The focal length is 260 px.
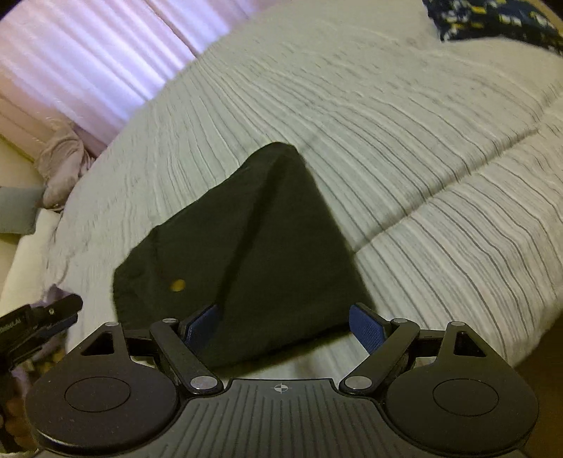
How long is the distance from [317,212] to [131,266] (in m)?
0.26

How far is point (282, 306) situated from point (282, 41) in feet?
2.62

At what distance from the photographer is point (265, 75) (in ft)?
1.88

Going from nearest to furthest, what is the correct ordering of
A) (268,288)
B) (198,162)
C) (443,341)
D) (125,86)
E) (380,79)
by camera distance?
1. (443,341)
2. (268,288)
3. (380,79)
4. (198,162)
5. (125,86)

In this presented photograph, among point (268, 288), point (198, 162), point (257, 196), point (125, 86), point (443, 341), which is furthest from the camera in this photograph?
point (125, 86)

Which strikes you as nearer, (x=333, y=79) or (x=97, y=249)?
(x=333, y=79)

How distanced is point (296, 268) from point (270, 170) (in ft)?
0.46

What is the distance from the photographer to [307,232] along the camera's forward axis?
0.905ft

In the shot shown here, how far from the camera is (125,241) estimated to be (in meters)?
0.56

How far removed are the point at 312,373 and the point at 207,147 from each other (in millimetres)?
502

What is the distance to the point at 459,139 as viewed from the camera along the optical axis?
245mm

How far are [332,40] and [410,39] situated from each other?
0.680ft

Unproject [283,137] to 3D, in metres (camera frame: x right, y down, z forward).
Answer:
(0.003, -0.180, 0.422)

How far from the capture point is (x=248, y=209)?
0.29 m

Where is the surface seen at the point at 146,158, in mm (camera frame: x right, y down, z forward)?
(-423, -269, 713)

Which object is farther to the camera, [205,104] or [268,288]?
[205,104]

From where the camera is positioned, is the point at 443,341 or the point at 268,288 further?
the point at 268,288

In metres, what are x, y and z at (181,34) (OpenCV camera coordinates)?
(-0.668, -1.400, 1.240)

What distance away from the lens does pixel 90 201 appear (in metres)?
0.87

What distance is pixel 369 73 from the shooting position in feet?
1.29

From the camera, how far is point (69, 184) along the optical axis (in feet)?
3.86

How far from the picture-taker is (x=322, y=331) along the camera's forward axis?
0.22 m

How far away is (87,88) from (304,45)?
1611 mm
